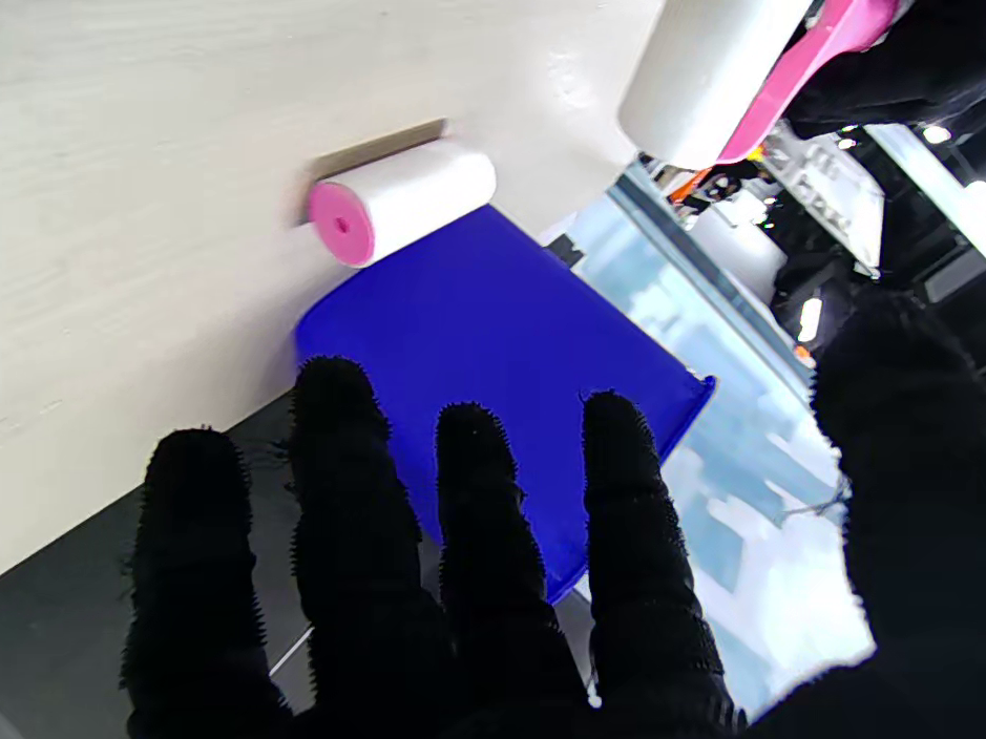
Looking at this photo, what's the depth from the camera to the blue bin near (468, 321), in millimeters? 408 mm
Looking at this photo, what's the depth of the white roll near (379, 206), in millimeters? 273 mm
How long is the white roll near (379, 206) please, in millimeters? 103 mm
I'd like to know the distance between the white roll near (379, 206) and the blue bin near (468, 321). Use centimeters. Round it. 14 cm
